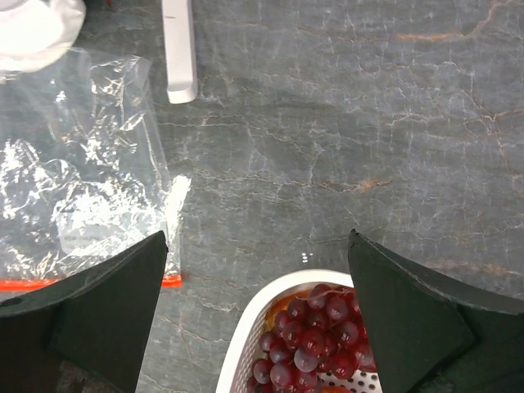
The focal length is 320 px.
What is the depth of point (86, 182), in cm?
38.3
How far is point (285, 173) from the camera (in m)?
0.36
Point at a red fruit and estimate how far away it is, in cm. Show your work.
Location: (342, 362)
Edges: (331, 365), (356, 365)
Apparent span = 356 - 331 = 25 px
Actual span ≈ 2.2 cm
Depth = focal length * actual span / apparent span = 320 * 2.2 / 25 = 28.2 cm
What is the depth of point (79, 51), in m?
0.39
